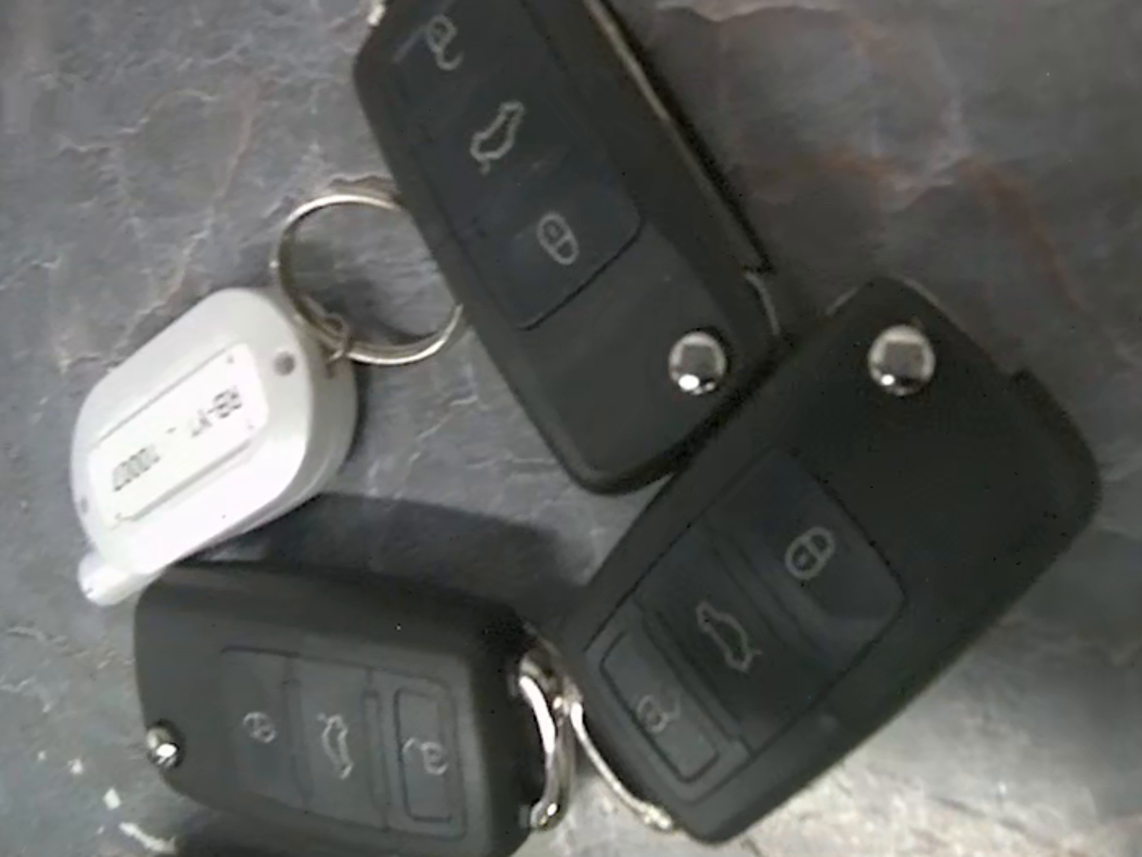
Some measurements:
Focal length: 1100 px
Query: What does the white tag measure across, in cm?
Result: Somewhere near 3 cm.
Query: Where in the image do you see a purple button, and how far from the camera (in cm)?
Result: I don't see the purple button anywhere in the frame.
